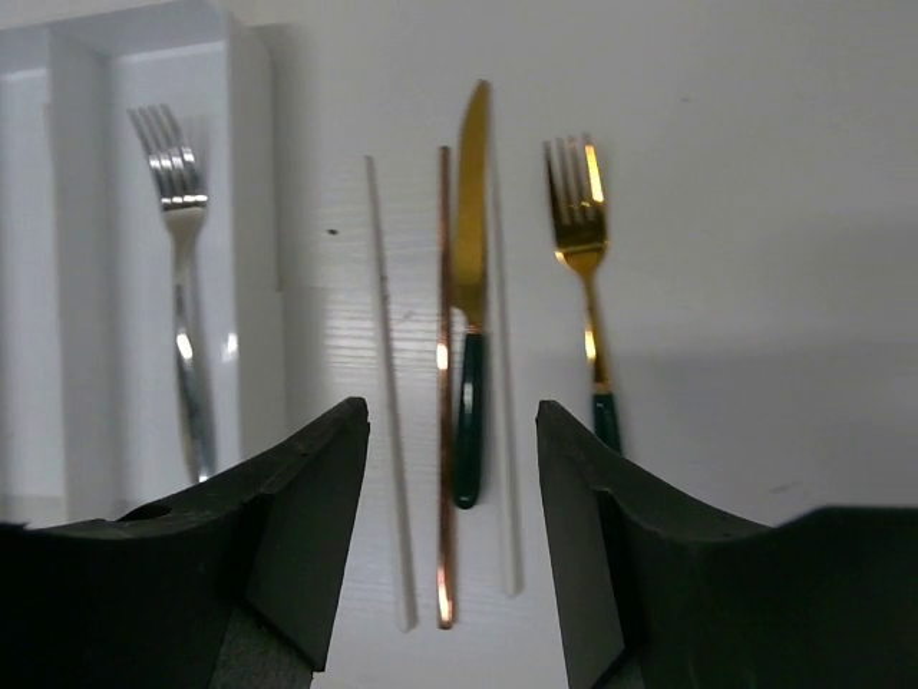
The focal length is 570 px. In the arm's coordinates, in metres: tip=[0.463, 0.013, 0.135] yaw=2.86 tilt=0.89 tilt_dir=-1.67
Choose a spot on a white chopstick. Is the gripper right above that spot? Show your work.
White chopstick: at (393, 460)
Going straight down, the gripper lands at: (515, 382)
Error right in the image ≈ -0.061 m
Error up in the image ≈ -0.038 m
Image right, in the arm's axes = (cos(yaw), sin(yaw)) = (cos(2.86), sin(2.86)) = (-0.961, 0.278)
Image up, in the arm's axes = (-sin(yaw), cos(yaw)) = (-0.278, -0.961)
Move = error right * image right + error up * image up = -0.061 * (-0.961, 0.278) + (-0.038) * (-0.278, -0.961) = (0.069, 0.020) m
Target = tip + move = (0.463, 0.013) + (0.069, 0.020) = (0.532, 0.033) m
Distance to move = sqrt(0.069^2 + 0.020^2) = 0.072 m
Lined up (within 0.02 m)? 0.072 >= 0.02, so no
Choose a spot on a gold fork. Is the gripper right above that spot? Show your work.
Gold fork: at (578, 200)
Going straight down, the gripper lands at: (515, 382)
Error right in the image ≈ 0.028 m
Error up in the image ≈ 0.082 m
Image right, in the arm's axes = (cos(yaw), sin(yaw)) = (cos(2.86), sin(2.86)) = (-0.961, 0.278)
Image up, in the arm's axes = (-sin(yaw), cos(yaw)) = (-0.278, -0.961)
Move = error right * image right + error up * image up = 0.028 * (-0.961, 0.278) + 0.082 * (-0.278, -0.961) = (-0.050, -0.071) m
Target = tip + move = (0.463, 0.013) + (-0.050, -0.071) = (0.413, -0.058) m
Distance to move = sqrt((-0.050)^2 + (-0.071)^2) = 0.087 m
Lined up (within 0.02 m)? 0.087 >= 0.02, so no
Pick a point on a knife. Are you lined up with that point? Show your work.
Knife: at (469, 244)
Going straight down, the gripper lands at: (515, 382)
Error right in the image ≈ -0.022 m
Error up in the image ≈ 0.064 m
Image right, in the arm's axes = (cos(yaw), sin(yaw)) = (cos(2.86), sin(2.86)) = (-0.961, 0.278)
Image up, in the arm's axes = (-sin(yaw), cos(yaw)) = (-0.278, -0.961)
Move = error right * image right + error up * image up = -0.022 * (-0.961, 0.278) + 0.064 * (-0.278, -0.961) = (0.003, -0.068) m
Target = tip + move = (0.463, 0.013) + (0.003, -0.068) = (0.466, -0.055) m
Distance to move = sqrt(0.003^2 + (-0.068)^2) = 0.068 m
Lined up (within 0.02 m)? 0.068 >= 0.02, so no
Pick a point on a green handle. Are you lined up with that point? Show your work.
Green handle: at (469, 427)
Going straight down, the gripper lands at: (515, 382)
Error right in the image ≈ -0.020 m
Error up in the image ≈ -0.020 m
Image right, in the arm's axes = (cos(yaw), sin(yaw)) = (cos(2.86), sin(2.86)) = (-0.961, 0.278)
Image up, in the arm's axes = (-sin(yaw), cos(yaw)) = (-0.278, -0.961)
Move = error right * image right + error up * image up = -0.020 * (-0.961, 0.278) + (-0.020) * (-0.278, -0.961) = (0.025, 0.014) m
Target = tip + move = (0.463, 0.013) + (0.025, 0.014) = (0.488, 0.027) m
Distance to move = sqrt(0.025^2 + 0.014^2) = 0.029 m
Lined up (within 0.02 m)? 0.029 >= 0.02, so no
